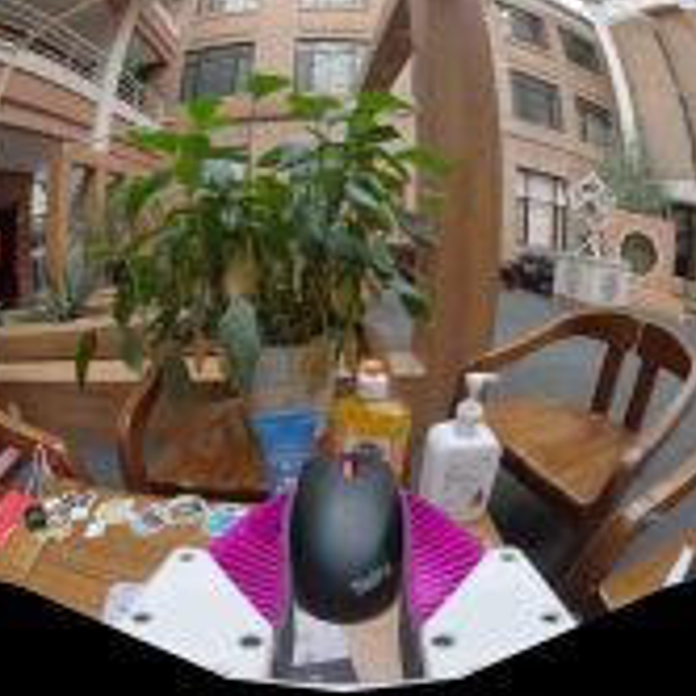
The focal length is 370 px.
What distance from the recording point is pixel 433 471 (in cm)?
40.4

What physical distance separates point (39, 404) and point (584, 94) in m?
11.141

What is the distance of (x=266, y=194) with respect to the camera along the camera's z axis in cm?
86.7

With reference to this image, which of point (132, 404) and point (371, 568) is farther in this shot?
point (132, 404)

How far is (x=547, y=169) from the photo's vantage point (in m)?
6.801

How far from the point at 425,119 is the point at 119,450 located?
1659 millimetres

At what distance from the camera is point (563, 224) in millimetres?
7269

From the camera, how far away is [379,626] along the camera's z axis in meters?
0.283

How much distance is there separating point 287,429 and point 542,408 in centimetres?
101.7

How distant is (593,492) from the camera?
0.658m

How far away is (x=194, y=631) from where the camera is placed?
5.9 cm

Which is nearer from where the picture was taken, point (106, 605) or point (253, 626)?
point (253, 626)

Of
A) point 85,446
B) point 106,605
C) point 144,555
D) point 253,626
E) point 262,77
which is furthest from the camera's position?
point 85,446

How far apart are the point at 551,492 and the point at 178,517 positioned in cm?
78.1

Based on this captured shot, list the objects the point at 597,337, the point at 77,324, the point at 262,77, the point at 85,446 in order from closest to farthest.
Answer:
the point at 262,77, the point at 597,337, the point at 85,446, the point at 77,324

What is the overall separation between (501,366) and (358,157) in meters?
0.773

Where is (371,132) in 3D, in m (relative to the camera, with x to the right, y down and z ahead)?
(0.050, -0.459, 0.682)

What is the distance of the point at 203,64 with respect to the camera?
536.1cm

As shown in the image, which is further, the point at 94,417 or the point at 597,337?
the point at 94,417

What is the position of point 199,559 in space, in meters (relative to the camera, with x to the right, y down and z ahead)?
(-0.044, 0.062, 0.089)

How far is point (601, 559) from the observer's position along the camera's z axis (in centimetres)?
41.6

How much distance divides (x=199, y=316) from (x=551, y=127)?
918.5 centimetres

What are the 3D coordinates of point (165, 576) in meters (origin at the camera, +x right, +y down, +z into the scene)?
(-0.051, 0.063, 0.077)
